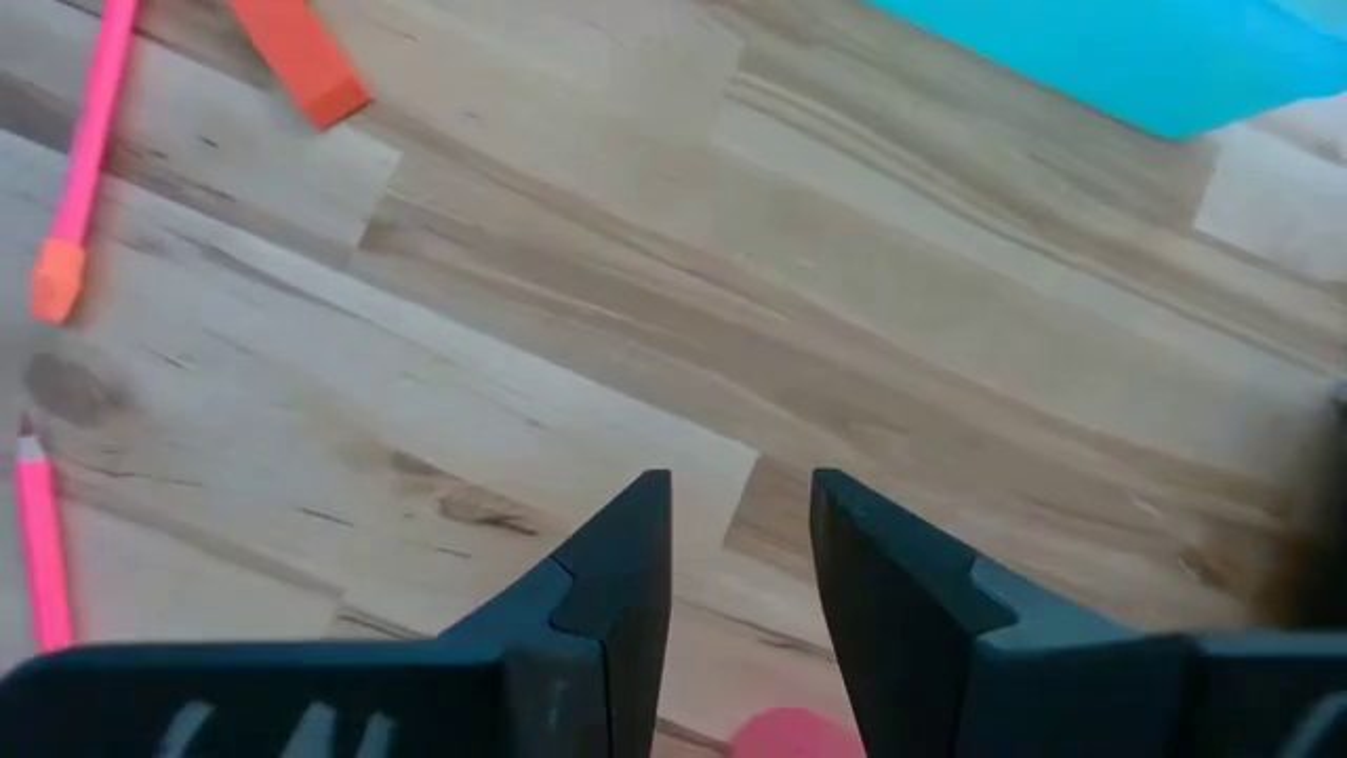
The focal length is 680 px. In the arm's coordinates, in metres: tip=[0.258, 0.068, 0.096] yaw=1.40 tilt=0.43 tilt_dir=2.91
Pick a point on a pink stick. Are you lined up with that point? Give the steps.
Pink stick: pixel (81, 167)
Going straight down, the gripper lands at: (711, 462)
Offset right in the image ~ -0.197 m
Offset up in the image ~ 0.091 m
Image right, in the arm's axes = (cos(yaw), sin(yaw)) = (cos(1.40), sin(1.40)) = (0.170, 0.985)
Image up, in the arm's axes = (-sin(yaw), cos(yaw)) = (-0.985, 0.170)
Move = offset right * image right + offset up * image up = -0.197 * (0.170, 0.985) + 0.091 * (-0.985, 0.170) = (-0.123, -0.179) m
Goal = tip + move = (0.258, 0.068) + (-0.123, -0.179) = (0.135, -0.111) m
Distance to move = sqrt((-0.123)**2 + (-0.179)**2) = 0.217 m
Lined up (within 0.02 m)? 0.217 >= 0.02, so no
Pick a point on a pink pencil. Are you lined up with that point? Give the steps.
Pink pencil: pixel (38, 514)
Going straight down, the gripper lands at: (711, 462)
Offset right in the image ~ -0.201 m
Offset up in the image ~ -0.015 m
Image right, in the arm's axes = (cos(yaw), sin(yaw)) = (cos(1.40), sin(1.40)) = (0.170, 0.985)
Image up, in the arm's axes = (-sin(yaw), cos(yaw)) = (-0.985, 0.170)
Move = offset right * image right + offset up * image up = -0.201 * (0.170, 0.985) + (-0.015) * (-0.985, 0.170) = (-0.019, -0.201) m
Goal = tip + move = (0.258, 0.068) + (-0.019, -0.201) = (0.239, -0.133) m
Distance to move = sqrt((-0.019)**2 + (-0.201)**2) = 0.202 m
Lined up (within 0.02 m)? 0.202 >= 0.02, so no
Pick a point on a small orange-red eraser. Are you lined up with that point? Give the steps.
Small orange-red eraser: pixel (57, 272)
Going straight down, the gripper lands at: (711, 462)
Offset right in the image ~ -0.201 m
Offset up in the image ~ 0.058 m
Image right, in the arm's axes = (cos(yaw), sin(yaw)) = (cos(1.40), sin(1.40)) = (0.170, 0.985)
Image up, in the arm's axes = (-sin(yaw), cos(yaw)) = (-0.985, 0.170)
Move = offset right * image right + offset up * image up = -0.201 * (0.170, 0.985) + 0.058 * (-0.985, 0.170) = (-0.091, -0.188) m
Goal = tip + move = (0.258, 0.068) + (-0.091, -0.188) = (0.167, -0.120) m
Distance to move = sqrt((-0.091)**2 + (-0.188)**2) = 0.209 m
Lined up (within 0.02 m)? 0.209 >= 0.02, so no
